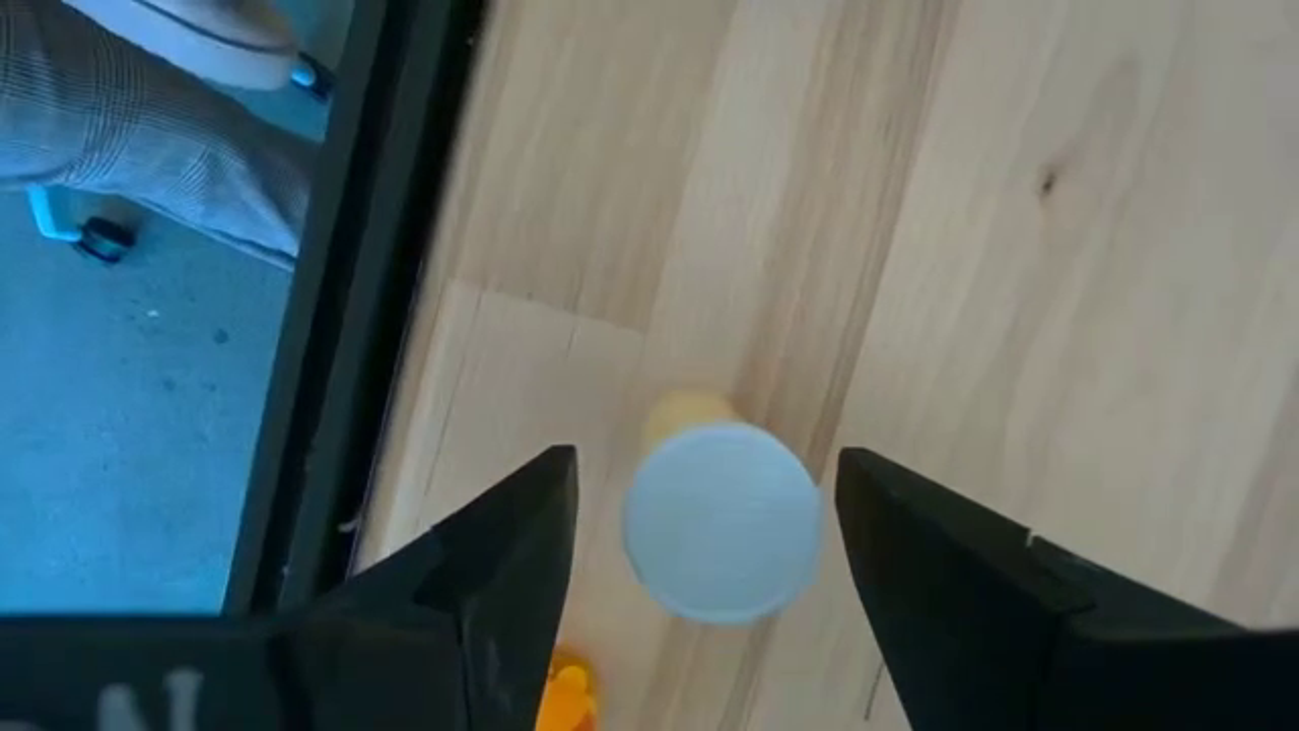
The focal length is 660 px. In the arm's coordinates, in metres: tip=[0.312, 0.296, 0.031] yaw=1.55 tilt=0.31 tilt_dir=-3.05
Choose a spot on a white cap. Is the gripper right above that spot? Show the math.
White cap: at (723, 516)
Where the gripper would land: (712, 474)
Offset right in the picture ≈ 0.001 m
Offset up in the picture ≈ -0.002 m
Picture right, in the arm's axes = (cos(yaw), sin(yaw)) = (cos(1.55), sin(1.55)) = (0.021, 1.000)
Picture up, in the arm's axes = (-sin(yaw), cos(yaw)) = (-1.000, 0.021)
Move = offset right · picture right + offset up · picture up = 0.001 · (0.021, 1.000) + (-0.002) · (-1.000, 0.021) = (0.002, 0.001) m
Target = tip + move = (0.312, 0.296) + (0.002, 0.001) = (0.314, 0.297) m
Length of the move = √(0.002² + 0.001²) = 0.002 m
Lined up (within 0.02 m)? 0.002 < 0.02, so yes
